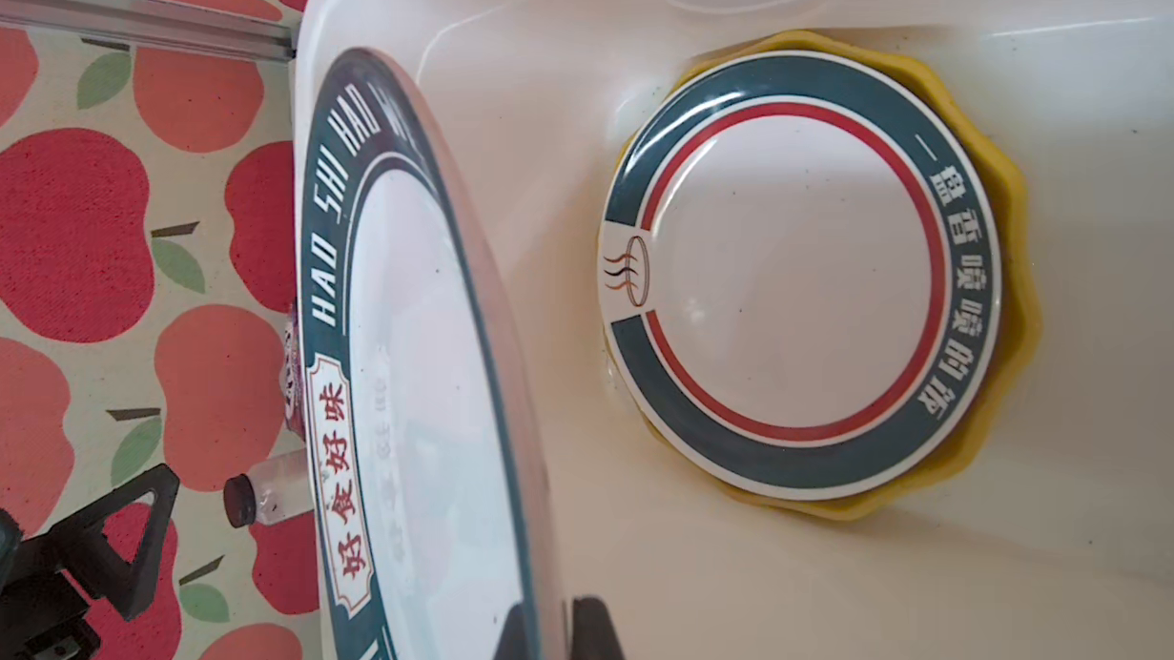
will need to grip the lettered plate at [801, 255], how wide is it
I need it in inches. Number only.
6.8

